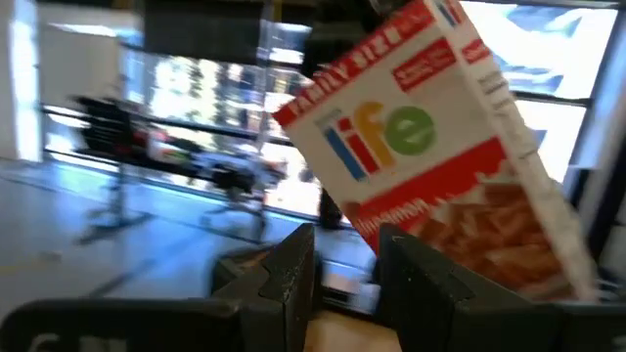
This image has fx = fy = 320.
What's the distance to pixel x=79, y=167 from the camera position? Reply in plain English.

The range from the camera to pixel x=79, y=167 is 397.7 cm.

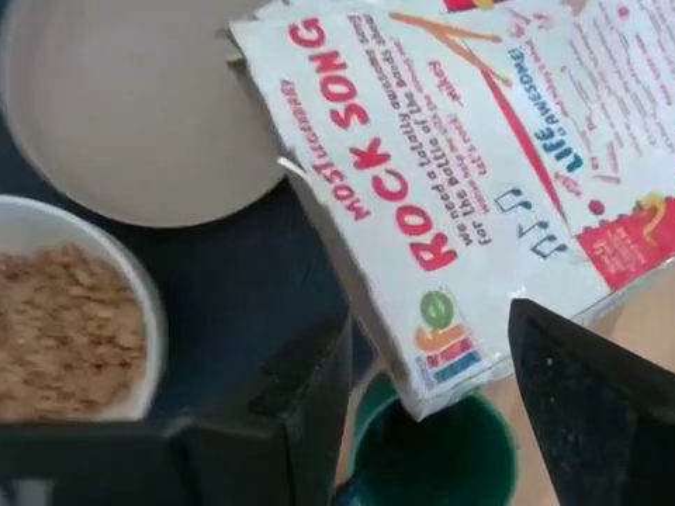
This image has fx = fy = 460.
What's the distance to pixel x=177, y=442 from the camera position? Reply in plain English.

The range from the camera to pixel x=177, y=442 is 3.7 cm.

